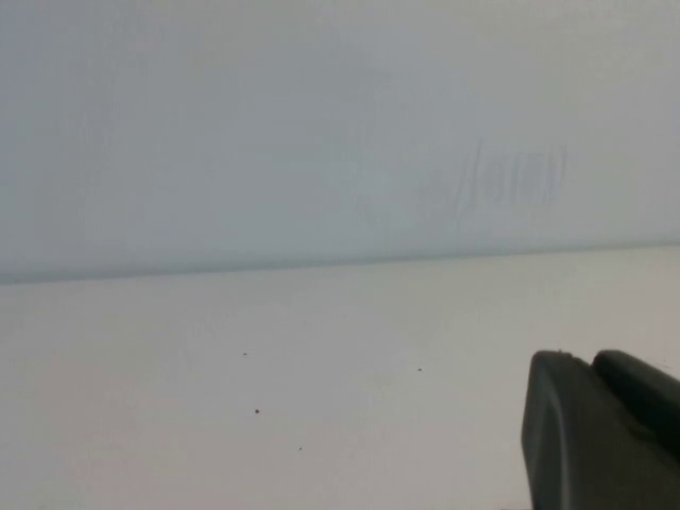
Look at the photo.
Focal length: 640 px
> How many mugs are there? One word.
Zero
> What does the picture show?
A bare, pale surface with a few dark specks in front of a plain light grey-blue wall, with part of a dark gripper at the lower right.
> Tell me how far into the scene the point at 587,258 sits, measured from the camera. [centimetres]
~66.9 centimeters.
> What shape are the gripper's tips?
The dark tips have rounded ends.
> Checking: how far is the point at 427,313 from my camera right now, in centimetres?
~55.7 centimeters.
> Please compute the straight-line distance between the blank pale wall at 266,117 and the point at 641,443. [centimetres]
~56.4 centimeters.
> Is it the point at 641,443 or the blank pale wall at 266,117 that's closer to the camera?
The point at 641,443.
